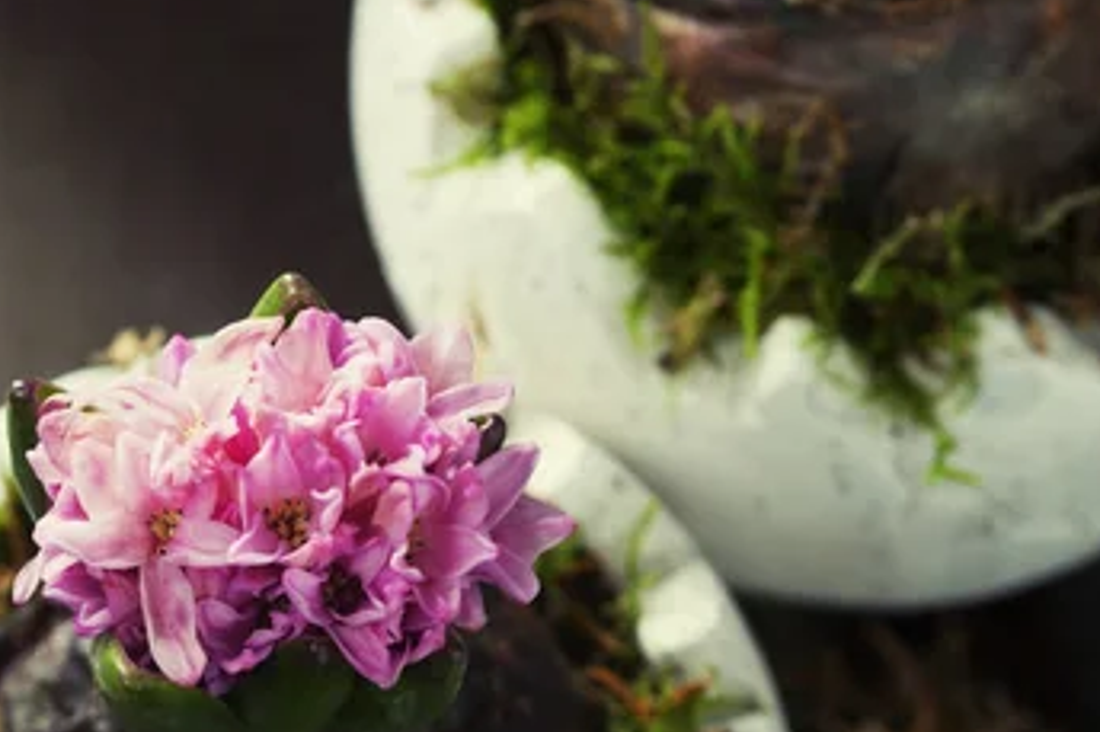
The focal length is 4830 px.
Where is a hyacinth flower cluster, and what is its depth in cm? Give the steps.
Position in the image: (279, 535)
Endpoints: (17, 586), (548, 503)
Span in the image = sqrt((548 - 17)^2 + (586 - 503)^2) = 537 px
Real span ≈ 4.5 cm
Distance from the camera = focal length * real span / span in the image = 4830 * 4.5 / 537 = 40.5 cm
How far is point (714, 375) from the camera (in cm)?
48.1
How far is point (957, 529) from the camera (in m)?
0.489
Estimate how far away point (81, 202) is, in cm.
58.5
